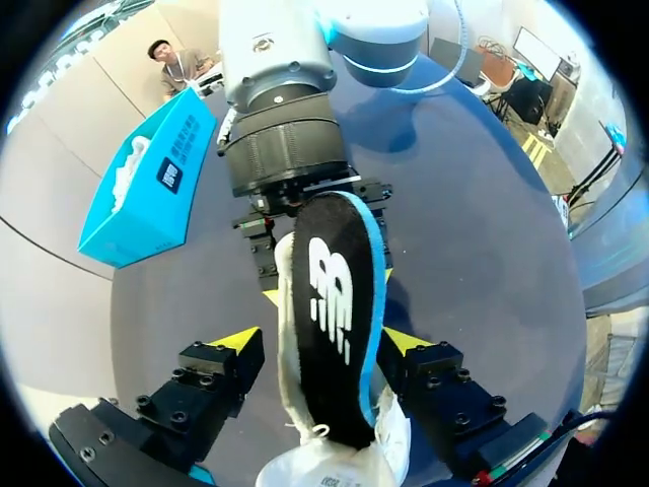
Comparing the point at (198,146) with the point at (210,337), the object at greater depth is the point at (198,146).
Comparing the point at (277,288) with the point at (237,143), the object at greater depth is the point at (277,288).
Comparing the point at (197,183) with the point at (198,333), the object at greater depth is the point at (197,183).
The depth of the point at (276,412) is 196 mm.
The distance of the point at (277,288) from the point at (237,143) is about 124 mm.
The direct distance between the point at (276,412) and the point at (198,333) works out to 154 mm.
